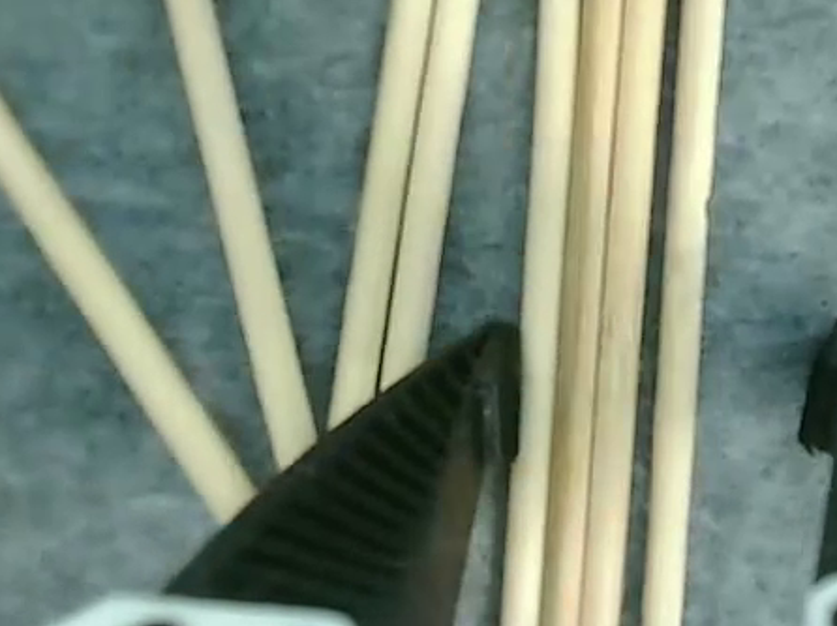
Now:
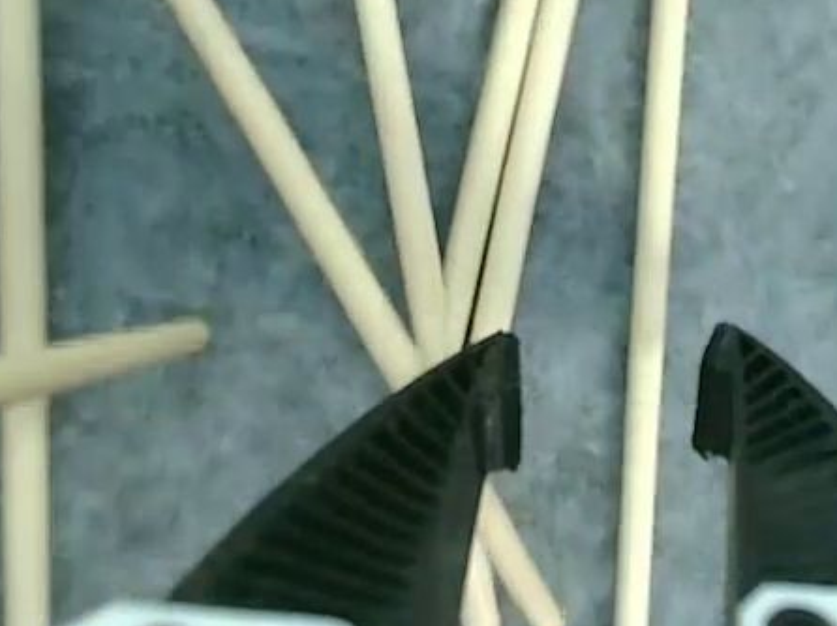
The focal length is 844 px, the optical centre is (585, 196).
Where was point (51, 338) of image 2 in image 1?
out of view
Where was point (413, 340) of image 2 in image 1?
hidden
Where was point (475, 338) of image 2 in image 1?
hidden
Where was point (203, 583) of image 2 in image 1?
on the gripper
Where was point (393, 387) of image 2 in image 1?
hidden
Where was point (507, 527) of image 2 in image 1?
out of view
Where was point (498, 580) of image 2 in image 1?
out of view
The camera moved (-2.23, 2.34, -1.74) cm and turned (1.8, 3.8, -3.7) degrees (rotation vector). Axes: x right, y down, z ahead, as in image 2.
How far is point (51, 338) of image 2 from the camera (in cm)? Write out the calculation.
Same point in image 1: out of view, so can't triangulate
Depth ≈ 12.7 cm
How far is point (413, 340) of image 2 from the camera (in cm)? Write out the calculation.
Same point in image 1: hidden, so can't triangulate
Depth ≈ 13.1 cm
